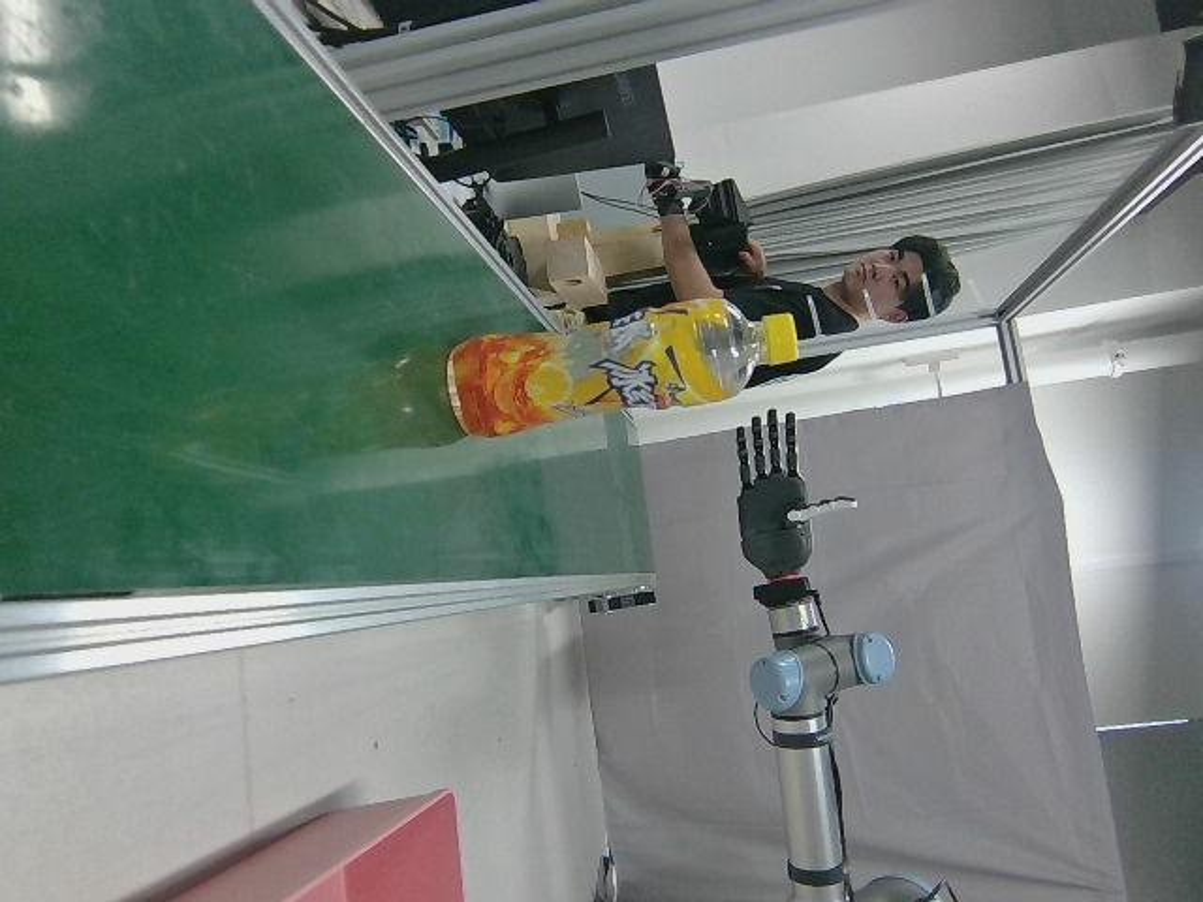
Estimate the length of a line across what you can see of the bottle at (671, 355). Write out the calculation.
Actual size ≈ 21.8 cm
Opposite edges: (451, 392), (795, 335)
Size in the image = √((795 - 451)² + (392 - 335)²) = 349 px
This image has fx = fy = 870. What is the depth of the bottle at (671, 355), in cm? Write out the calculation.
Distance from the camera = focal length · actual size / size in the image = 870 · 21.8 / 349 = 54.3 cm
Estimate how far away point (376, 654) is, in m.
0.84
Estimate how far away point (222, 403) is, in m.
0.29
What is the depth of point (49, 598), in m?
0.21
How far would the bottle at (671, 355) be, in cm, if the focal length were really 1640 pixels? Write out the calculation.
Distance from the camera = focal length · actual size / size in the image = 1640 · 21.8 / 349 = 102.4 cm
